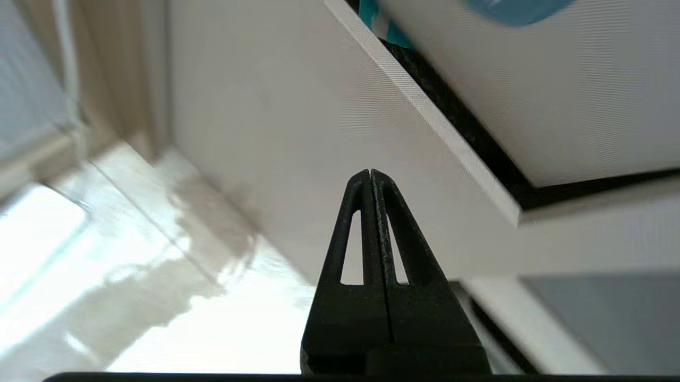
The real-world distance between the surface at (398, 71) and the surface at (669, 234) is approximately 0.166 m.
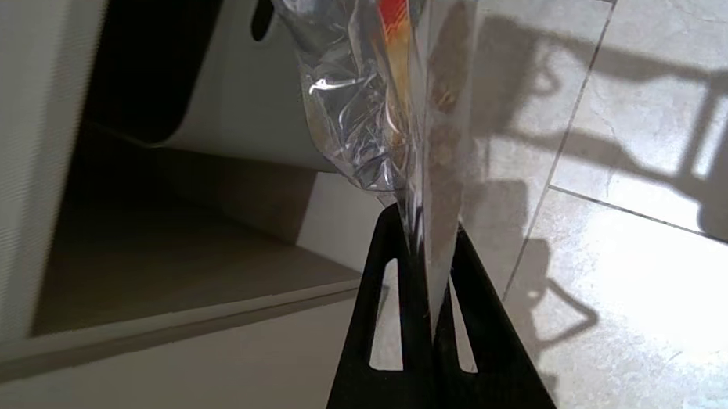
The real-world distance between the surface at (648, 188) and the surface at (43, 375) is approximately 0.508 m.
